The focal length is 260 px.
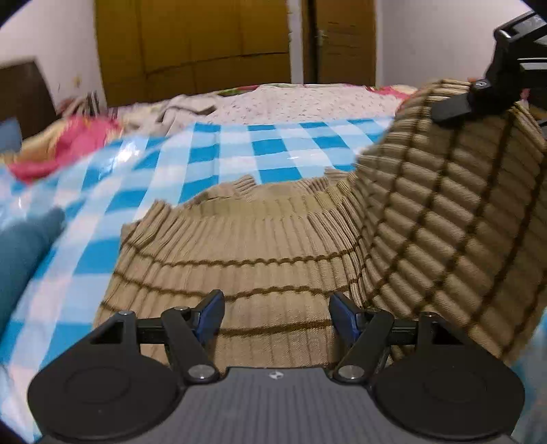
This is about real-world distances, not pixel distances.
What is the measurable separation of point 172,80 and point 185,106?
4.881 feet

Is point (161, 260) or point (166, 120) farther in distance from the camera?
point (166, 120)

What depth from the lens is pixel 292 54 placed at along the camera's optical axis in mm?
2052

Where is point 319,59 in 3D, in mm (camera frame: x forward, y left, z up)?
(2099, -441, 1825)

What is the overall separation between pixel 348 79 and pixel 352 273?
2.84 meters

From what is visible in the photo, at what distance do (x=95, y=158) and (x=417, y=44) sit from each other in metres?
2.69

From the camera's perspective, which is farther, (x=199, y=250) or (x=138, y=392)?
(x=199, y=250)

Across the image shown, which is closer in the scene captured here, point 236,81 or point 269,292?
point 269,292

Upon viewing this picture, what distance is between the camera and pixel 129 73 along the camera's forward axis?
150.5cm

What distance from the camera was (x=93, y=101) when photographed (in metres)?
0.99

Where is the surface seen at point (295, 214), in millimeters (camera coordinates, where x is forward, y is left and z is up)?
(239, -18, 23)

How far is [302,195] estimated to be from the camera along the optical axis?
10.59 inches

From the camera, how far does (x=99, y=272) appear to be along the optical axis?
0.662ft

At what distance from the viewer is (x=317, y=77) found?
227.6 cm

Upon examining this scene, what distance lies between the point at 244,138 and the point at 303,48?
8.085 ft

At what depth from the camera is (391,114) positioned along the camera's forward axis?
0.62 m

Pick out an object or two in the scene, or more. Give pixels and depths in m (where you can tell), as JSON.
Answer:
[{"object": "blue-and-white checked plastic sheet", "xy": [205, 150], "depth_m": 0.398}, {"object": "teal cloth", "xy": [24, 246]}]

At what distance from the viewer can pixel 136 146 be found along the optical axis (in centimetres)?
42.8
